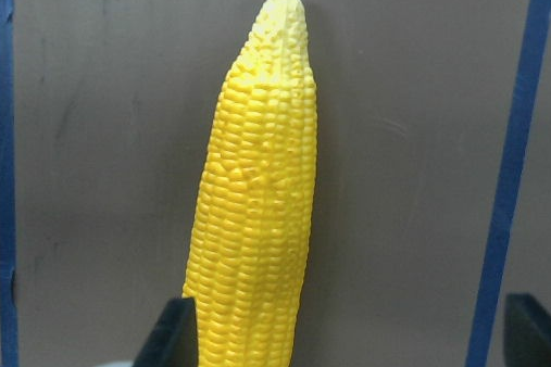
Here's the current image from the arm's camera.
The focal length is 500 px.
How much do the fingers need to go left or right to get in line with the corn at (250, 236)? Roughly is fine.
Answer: Left 34 mm
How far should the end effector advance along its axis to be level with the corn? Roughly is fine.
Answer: 34 mm
